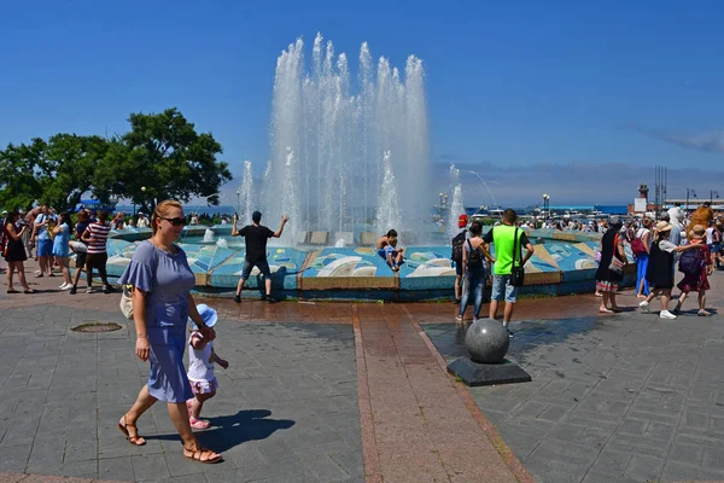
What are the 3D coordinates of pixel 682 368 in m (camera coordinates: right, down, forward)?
(3.27, 1.30, 6.42)

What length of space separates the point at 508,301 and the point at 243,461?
4631 millimetres

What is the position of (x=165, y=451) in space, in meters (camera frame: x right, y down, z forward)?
(-1.31, 1.40, 4.21)

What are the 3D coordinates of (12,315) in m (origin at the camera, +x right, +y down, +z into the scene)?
(-5.06, 1.08, 9.12)

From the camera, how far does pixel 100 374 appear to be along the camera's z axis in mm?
6004

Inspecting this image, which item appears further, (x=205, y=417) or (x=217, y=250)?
(x=217, y=250)

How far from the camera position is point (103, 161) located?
45.7 meters

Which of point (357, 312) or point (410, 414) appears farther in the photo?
point (357, 312)

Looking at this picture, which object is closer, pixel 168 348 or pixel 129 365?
pixel 168 348

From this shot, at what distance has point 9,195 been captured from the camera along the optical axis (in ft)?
160

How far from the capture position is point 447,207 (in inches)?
1043

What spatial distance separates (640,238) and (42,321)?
10022mm

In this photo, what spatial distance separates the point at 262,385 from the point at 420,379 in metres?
1.47

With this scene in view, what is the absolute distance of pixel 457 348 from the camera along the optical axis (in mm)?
7301

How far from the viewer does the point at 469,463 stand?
4.05 metres

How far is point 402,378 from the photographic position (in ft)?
19.6

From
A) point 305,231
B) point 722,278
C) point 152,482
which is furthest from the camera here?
point 305,231

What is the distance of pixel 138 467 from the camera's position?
3.95 meters

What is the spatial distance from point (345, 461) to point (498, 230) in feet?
14.7

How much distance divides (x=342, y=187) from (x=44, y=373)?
15.4 metres

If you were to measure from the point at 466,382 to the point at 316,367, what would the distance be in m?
1.54

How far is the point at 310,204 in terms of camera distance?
21031 millimetres

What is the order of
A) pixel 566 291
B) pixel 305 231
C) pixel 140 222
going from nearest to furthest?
pixel 566 291, pixel 305 231, pixel 140 222
